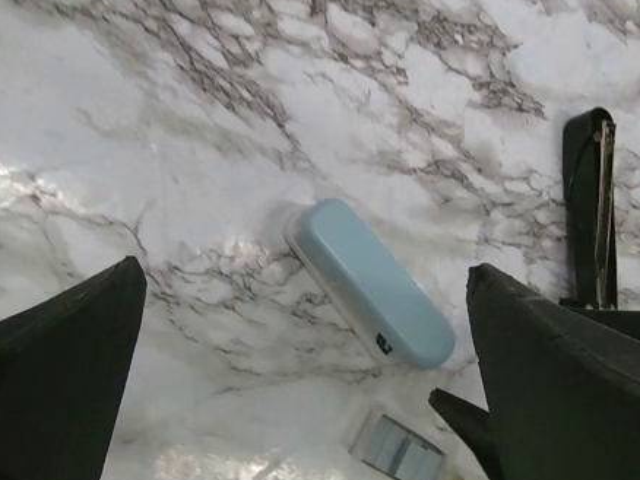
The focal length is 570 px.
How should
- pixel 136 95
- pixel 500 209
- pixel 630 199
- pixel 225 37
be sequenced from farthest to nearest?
pixel 630 199 → pixel 500 209 → pixel 225 37 → pixel 136 95

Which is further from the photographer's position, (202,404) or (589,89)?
(589,89)

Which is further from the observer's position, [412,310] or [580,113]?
[580,113]

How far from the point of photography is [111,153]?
0.927ft

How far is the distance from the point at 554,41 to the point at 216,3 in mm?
260

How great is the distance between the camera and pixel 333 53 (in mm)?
338

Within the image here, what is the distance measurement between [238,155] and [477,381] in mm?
211

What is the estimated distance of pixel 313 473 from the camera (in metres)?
0.324

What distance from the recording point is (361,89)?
0.346 metres

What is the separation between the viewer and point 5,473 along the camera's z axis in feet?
0.290

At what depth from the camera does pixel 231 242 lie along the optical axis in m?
0.308

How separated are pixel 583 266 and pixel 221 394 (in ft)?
0.868

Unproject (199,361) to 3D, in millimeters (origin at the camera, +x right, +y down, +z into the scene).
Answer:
(-62, 62, 299)

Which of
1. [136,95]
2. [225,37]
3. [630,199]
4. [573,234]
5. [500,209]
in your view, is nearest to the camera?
[136,95]

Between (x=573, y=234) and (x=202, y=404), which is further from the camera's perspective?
(x=573, y=234)

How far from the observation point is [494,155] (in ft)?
1.277

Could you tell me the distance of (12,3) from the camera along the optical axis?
0.869 ft

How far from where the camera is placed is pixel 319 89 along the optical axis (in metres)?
0.333

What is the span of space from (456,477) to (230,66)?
11.02 inches

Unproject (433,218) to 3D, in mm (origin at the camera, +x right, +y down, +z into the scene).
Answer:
(72, -14, 365)

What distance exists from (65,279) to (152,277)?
0.040 m

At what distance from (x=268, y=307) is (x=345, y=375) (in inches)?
2.47

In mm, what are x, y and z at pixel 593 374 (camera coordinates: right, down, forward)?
(39, 19, 81)
